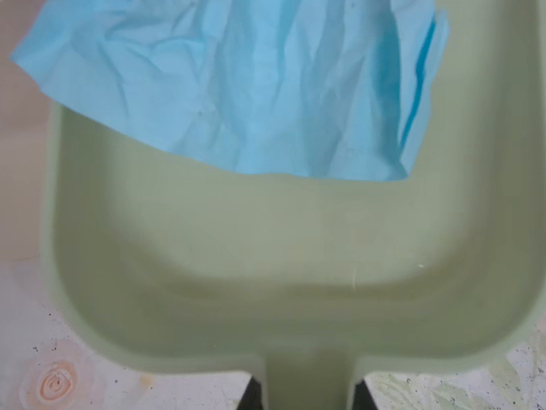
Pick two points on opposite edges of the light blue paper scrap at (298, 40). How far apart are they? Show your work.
Real size ≈ 10.4 cm
Endpoints: (33, 26), (442, 49)
Size in pixels = √((442 − 33)² + (49 − 26)²) = 410 px
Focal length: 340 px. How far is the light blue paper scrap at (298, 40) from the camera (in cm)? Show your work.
Depth = focal length × real size ÷ size in pixels = 340 × 10.4 ÷ 410 = 8.6 cm
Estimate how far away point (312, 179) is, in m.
0.10
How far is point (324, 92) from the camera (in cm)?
9.8
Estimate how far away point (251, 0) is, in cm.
9.3
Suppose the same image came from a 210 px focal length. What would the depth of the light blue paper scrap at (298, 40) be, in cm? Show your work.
Depth = focal length × real size ÷ size in pixels = 210 × 10.4 ÷ 410 = 5.3 cm
